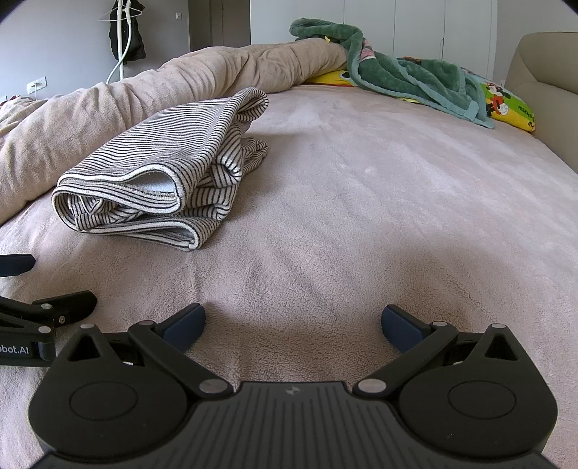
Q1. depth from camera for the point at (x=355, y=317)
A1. Maybe 13.5cm.

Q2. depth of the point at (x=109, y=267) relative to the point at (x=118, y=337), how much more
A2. Roughly 8.6cm farther from the camera.

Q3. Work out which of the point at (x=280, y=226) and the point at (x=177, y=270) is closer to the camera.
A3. That would be the point at (x=177, y=270).

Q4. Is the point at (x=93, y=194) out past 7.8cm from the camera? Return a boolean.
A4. true

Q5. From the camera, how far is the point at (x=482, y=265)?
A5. I'd estimate 16.6cm.

